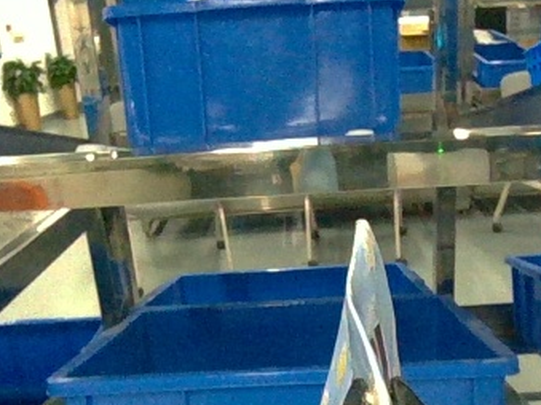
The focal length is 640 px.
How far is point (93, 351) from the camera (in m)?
0.755
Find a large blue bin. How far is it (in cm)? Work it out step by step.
Location: (268, 67)
Edge pixels: (123, 80), (397, 60)
Span in pixels = sqrt((397 - 123)^2 + (80 - 60)^2) = 275 px
Actual span: about 32.5 cm
Depth = focal length * actual span / span in pixels = 640 * 32.5 / 275 = 75.6 cm
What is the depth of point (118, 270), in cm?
128.4
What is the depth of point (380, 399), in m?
0.091
